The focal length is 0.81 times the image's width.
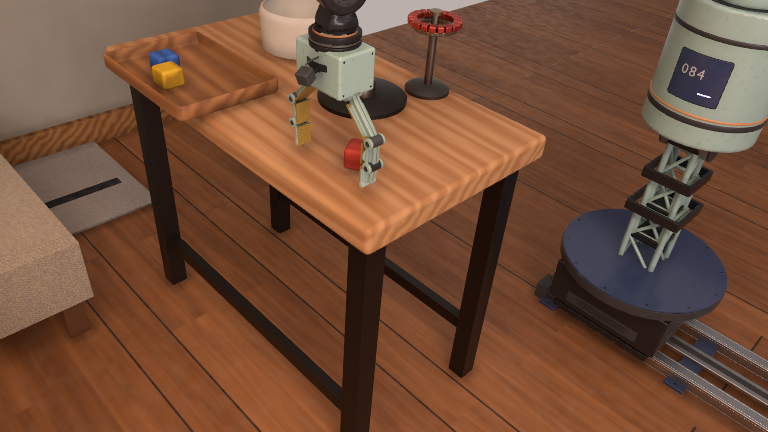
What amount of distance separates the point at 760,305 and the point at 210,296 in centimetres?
188.2

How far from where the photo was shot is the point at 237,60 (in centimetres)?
154.3

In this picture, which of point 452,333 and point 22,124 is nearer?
point 452,333

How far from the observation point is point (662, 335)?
179.0 cm

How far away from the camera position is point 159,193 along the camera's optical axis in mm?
1848

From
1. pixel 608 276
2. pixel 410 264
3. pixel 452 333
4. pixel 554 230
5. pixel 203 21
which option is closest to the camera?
pixel 608 276

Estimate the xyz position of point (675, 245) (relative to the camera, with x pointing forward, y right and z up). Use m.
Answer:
(1.995, 0.928, -0.094)

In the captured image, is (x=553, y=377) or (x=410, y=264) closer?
(x=553, y=377)

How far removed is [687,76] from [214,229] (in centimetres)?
162.2

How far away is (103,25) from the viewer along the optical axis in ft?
8.329

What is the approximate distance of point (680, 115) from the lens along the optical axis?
1.547 metres

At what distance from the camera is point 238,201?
2459 mm

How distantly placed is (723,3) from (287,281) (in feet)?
4.836

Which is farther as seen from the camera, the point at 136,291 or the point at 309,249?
the point at 309,249

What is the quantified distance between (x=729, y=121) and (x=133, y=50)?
4.780 feet

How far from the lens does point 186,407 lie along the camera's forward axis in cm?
169.3

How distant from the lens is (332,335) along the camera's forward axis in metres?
1.936

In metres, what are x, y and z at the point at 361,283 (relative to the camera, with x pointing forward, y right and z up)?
(1.211, -0.043, -0.130)

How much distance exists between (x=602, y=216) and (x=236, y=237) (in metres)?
1.284

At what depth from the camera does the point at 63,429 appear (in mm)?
1615

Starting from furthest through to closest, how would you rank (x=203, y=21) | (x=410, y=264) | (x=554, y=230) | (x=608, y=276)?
(x=203, y=21) > (x=554, y=230) > (x=410, y=264) > (x=608, y=276)

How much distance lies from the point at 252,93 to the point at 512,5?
371.3cm

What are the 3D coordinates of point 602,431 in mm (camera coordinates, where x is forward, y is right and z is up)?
(1724, 601, -593)
